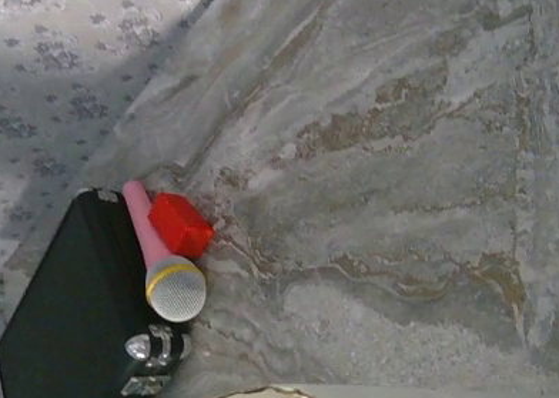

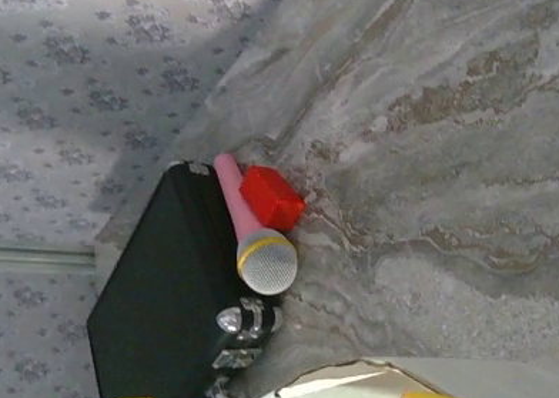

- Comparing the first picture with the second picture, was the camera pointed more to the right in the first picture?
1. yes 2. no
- 1
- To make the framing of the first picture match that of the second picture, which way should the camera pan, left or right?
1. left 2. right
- 1
